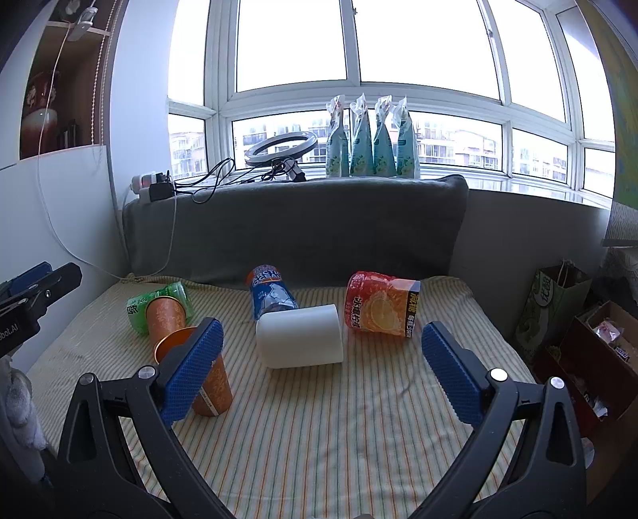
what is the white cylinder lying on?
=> the striped sheet
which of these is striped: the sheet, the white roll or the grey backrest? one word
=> sheet
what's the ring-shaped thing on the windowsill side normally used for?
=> giving off light
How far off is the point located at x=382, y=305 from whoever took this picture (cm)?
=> 29.7
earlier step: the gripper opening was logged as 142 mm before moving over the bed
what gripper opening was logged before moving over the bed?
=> 142 mm
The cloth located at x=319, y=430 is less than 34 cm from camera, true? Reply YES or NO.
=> YES
